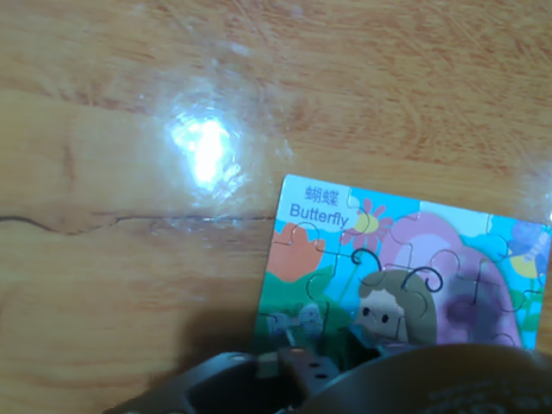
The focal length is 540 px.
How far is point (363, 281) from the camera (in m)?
0.22
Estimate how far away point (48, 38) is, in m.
0.23
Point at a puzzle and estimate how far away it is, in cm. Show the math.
Pixel: (419, 272)
Opposite edges: (268, 261), (538, 314)
Span in pixels = √((538 − 268)² + (314 − 261)²) = 275 px
Real span ≈ 11.6 cm
Distance from the camera = focal length × real span / span in pixels = 540 × 11.6 / 275 = 22.8 cm
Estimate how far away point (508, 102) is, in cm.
23.8
